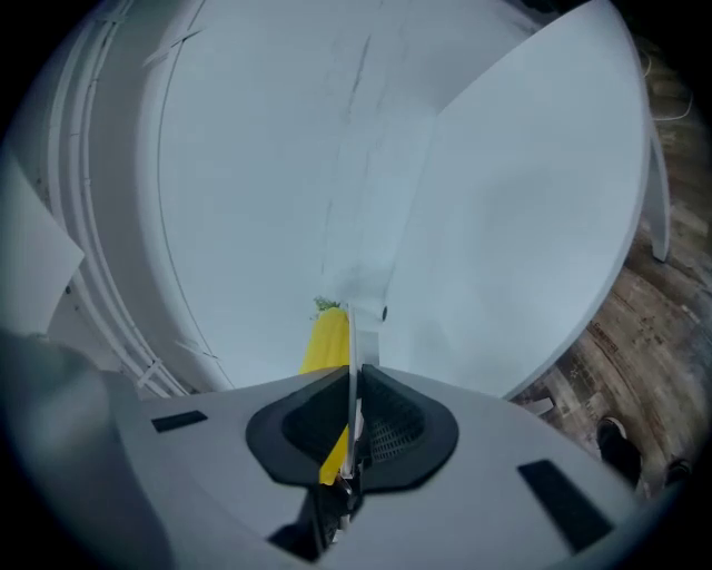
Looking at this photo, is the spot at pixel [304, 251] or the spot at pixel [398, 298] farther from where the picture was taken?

the spot at pixel [304, 251]

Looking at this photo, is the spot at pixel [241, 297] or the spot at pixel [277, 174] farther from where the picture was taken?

the spot at pixel [241, 297]

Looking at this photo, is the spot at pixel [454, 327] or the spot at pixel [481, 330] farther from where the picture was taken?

the spot at pixel [454, 327]

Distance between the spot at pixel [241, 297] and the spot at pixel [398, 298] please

93.4 cm

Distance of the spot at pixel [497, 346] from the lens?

15.5 cm

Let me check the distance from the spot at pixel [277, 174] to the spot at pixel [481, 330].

80.4 cm

